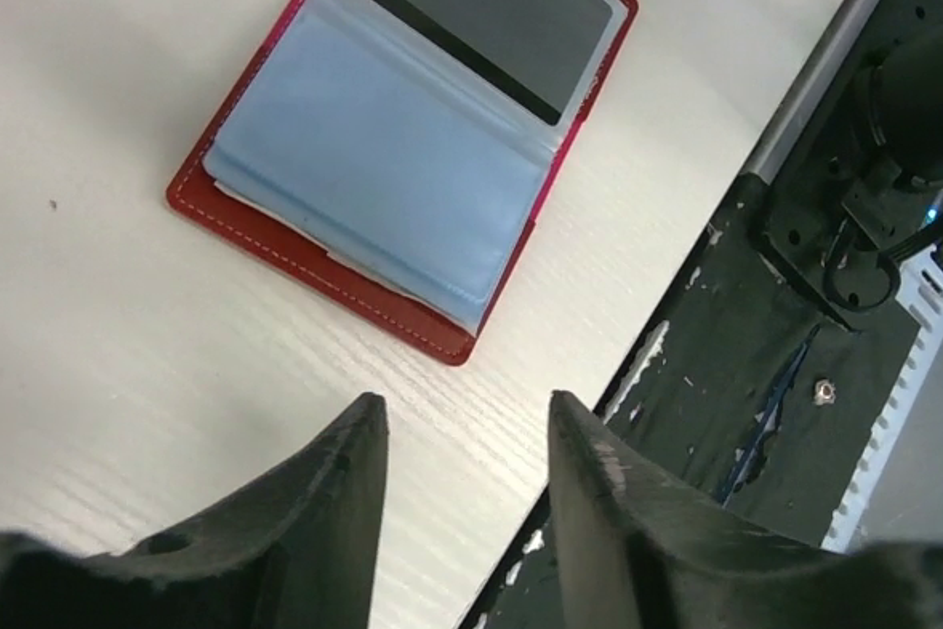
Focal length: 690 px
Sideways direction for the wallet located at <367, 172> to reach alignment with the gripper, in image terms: right.
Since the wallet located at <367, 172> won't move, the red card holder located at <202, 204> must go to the right in the image to meet it.
